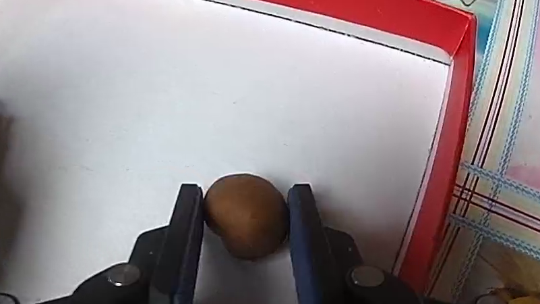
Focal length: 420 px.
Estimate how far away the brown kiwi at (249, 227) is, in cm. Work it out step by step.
Actual size ≈ 2.6 cm
Opposite edges: (239, 173), (256, 260)
Size in the image = sqrt((256 - 239)^2 + (260 - 173)^2) = 89 px
Depth = focal length * actual size / size in the image = 420 * 2.6 / 89 = 12.3 cm
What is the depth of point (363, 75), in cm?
15.0
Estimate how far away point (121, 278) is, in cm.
7.6
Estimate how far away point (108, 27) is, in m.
0.19
